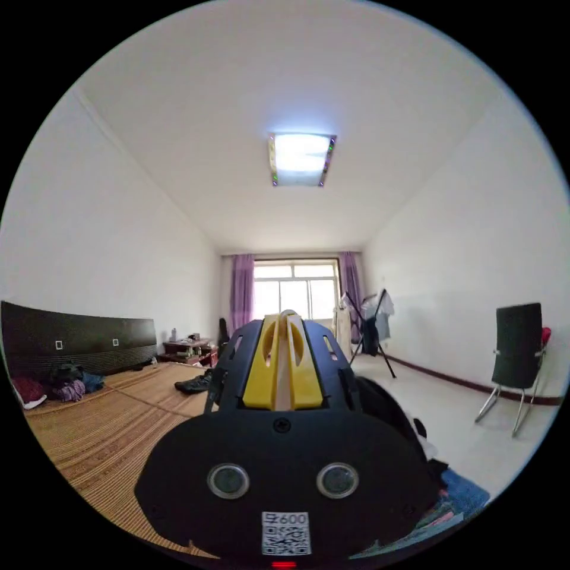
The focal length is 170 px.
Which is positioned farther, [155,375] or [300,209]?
[300,209]

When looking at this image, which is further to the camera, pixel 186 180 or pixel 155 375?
pixel 186 180

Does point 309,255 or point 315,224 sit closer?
point 315,224

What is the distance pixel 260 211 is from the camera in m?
2.454

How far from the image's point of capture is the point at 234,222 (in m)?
2.726

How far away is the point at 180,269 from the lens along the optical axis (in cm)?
238.8

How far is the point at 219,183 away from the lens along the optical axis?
71.03 inches

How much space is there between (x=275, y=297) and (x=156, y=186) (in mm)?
3291

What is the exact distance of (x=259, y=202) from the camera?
224.4 cm

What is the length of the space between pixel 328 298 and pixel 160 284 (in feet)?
11.479

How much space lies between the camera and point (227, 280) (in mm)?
3985

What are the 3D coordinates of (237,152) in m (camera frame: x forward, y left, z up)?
(1.384, 0.516, 1.497)

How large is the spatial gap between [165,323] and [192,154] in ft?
7.061

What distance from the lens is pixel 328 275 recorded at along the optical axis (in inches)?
162.29

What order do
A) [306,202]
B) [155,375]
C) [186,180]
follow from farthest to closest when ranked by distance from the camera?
[306,202], [186,180], [155,375]

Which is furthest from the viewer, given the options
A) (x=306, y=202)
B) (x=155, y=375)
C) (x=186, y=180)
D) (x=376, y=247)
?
(x=376, y=247)

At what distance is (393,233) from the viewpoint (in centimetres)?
257.5

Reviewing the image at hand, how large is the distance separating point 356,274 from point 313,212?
1994mm

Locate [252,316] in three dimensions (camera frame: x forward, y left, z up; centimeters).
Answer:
(375.6, 76.0, -53.8)

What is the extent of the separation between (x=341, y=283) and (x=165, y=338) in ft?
11.917

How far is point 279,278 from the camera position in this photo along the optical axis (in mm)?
4123

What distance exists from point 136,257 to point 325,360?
2.275 meters

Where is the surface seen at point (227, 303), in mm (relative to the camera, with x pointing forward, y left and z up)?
(3890, 1389, -267)
